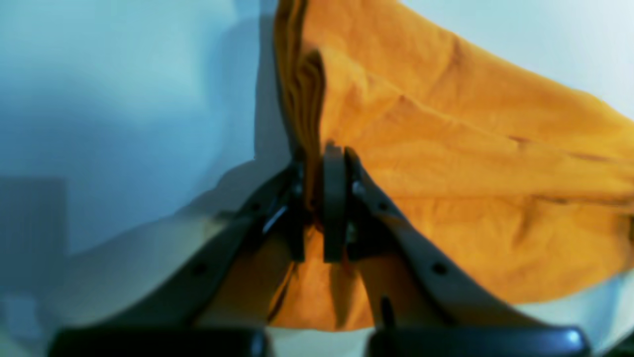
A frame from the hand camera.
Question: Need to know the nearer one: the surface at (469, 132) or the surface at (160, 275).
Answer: The surface at (160, 275)

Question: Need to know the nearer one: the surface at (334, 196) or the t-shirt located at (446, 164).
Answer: The surface at (334, 196)

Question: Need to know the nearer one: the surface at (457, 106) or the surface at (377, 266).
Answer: The surface at (377, 266)

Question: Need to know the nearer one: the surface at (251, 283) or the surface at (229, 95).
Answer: The surface at (251, 283)

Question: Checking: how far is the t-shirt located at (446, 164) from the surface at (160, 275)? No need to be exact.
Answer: About 16 centimetres

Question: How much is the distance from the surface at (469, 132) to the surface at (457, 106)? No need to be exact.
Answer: About 2 centimetres

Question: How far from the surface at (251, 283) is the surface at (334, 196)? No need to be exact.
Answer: About 4 centimetres

